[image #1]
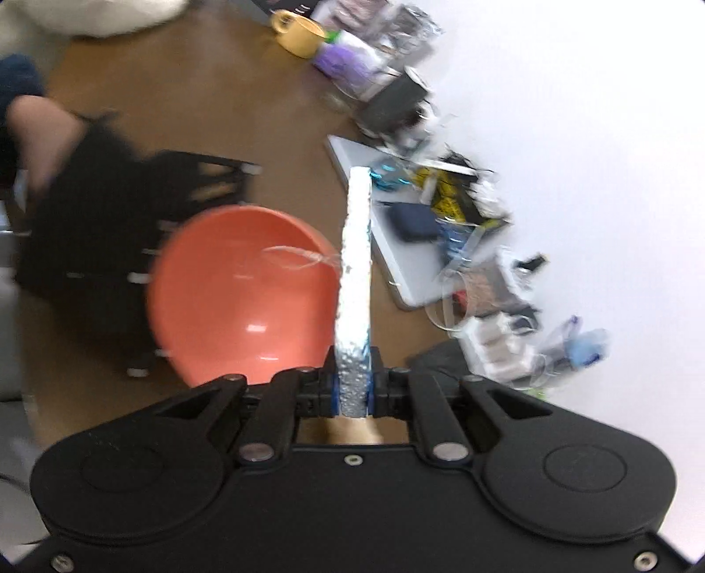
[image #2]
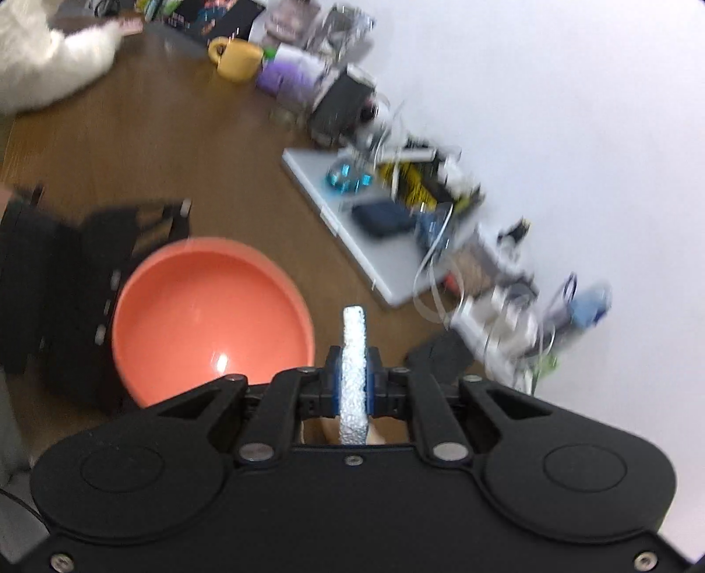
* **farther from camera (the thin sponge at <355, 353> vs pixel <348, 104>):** pixel <348, 104>
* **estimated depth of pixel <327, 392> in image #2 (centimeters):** 9
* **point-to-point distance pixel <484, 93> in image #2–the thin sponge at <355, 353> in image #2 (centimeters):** 70
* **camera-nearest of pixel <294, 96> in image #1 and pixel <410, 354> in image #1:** pixel <410, 354> in image #1
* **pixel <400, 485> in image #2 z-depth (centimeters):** 5
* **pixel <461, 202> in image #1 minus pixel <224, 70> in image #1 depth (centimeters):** 22
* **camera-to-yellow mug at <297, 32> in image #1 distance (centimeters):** 58
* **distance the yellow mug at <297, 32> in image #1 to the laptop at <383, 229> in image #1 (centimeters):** 53
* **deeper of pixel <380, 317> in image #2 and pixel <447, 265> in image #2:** pixel <447, 265> in image #2
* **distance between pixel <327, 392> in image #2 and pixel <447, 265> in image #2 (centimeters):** 53
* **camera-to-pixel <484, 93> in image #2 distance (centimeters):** 58
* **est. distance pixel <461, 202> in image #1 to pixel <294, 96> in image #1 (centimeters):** 40
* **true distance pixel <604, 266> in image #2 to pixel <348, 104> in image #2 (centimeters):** 62
